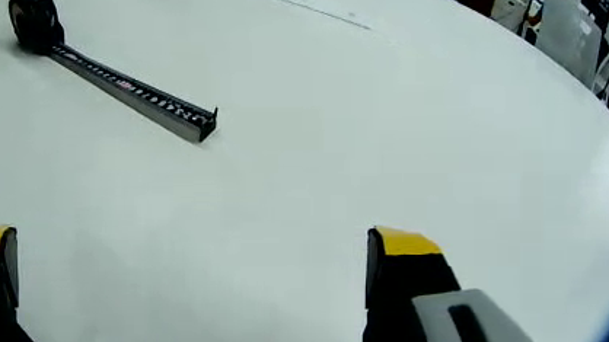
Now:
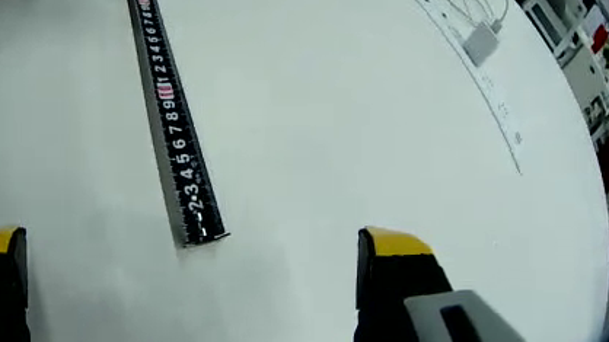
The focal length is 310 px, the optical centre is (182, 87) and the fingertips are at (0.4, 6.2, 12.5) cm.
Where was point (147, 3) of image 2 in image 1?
[75, 57]
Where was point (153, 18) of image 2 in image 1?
[90, 63]
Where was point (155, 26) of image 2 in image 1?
[96, 67]
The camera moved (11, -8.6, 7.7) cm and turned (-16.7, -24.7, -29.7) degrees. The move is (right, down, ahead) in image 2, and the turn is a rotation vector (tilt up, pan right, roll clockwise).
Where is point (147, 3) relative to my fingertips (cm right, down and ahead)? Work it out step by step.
Same point in image 1: (75, 57)
Lens distortion: small
With the camera's turn undone = (75, 57) rotated by (16.7, 24.7, 29.7) degrees = (259, -52)
Shift in x = 259 - 147 = 112 px
Pixels from centre = 259 - 182 = 77 px
Depth = (focal length * move right - pixels from centre * move ahead) / shift = (310 * 11 - 77 * 7.7) / 112 = (3410 - 592.9) / 112 = 2817.1 / 112 = 25.2 cm
Right of the camera ≈ -2.9 cm
Down from the camera ≈ -7.1 cm
From the fingertips = (right, down, depth) - fingertips = (-2.9, -7.1, 25.2) - (0.4, 6.2, 12.5) = (-3.3, -13.3, 12.7) cm
Would closing now pinch that exact spot? no
